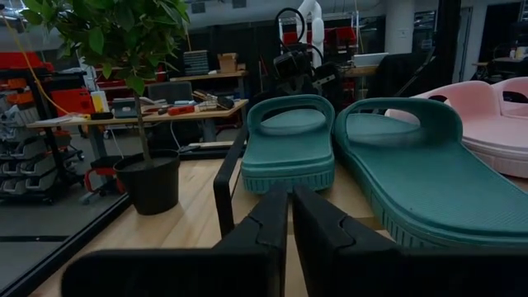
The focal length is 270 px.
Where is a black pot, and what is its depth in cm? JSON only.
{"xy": [151, 182], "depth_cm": 49.0}
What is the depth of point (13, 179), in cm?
262.4
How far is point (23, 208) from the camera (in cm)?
262.6
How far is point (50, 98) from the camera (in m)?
2.571
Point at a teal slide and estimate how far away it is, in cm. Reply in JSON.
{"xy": [289, 156], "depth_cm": 21.3}
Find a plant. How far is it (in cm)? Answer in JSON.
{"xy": [124, 33], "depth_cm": 40.6}
